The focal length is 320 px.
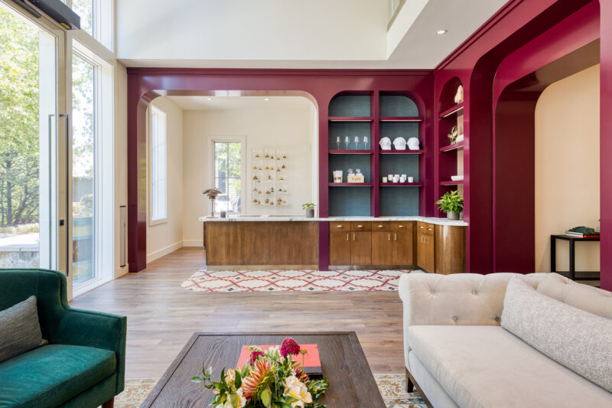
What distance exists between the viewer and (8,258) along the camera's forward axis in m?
2.92

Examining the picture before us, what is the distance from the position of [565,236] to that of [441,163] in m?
1.84

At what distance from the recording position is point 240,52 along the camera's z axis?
4703mm

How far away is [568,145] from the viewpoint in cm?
417

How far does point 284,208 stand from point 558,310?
6804 mm

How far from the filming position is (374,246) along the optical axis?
5.13m

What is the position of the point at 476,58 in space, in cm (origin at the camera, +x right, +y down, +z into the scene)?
(205, -174, 388)

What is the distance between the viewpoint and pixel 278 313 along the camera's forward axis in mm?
3271

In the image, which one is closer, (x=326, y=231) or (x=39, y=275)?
(x=39, y=275)

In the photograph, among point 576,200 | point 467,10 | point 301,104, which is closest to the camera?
point 467,10

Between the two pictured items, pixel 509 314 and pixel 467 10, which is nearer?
pixel 509 314

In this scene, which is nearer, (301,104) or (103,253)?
(103,253)

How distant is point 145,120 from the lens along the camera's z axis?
5.37 m

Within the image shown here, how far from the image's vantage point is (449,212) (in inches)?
177

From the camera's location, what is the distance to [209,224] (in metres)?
5.20

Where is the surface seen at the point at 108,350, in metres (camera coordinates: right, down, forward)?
(-1.00, 0.74, 1.63)

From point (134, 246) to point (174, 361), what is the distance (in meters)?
4.15

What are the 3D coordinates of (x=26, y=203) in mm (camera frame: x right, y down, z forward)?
(-2663, -7, 3084)

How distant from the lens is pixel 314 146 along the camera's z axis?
270 inches

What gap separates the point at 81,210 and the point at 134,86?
83.2 inches

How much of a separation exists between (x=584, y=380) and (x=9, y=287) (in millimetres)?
2680

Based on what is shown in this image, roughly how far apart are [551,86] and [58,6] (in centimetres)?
559

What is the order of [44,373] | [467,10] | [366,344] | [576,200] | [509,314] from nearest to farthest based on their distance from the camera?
1. [44,373]
2. [509,314]
3. [366,344]
4. [467,10]
5. [576,200]
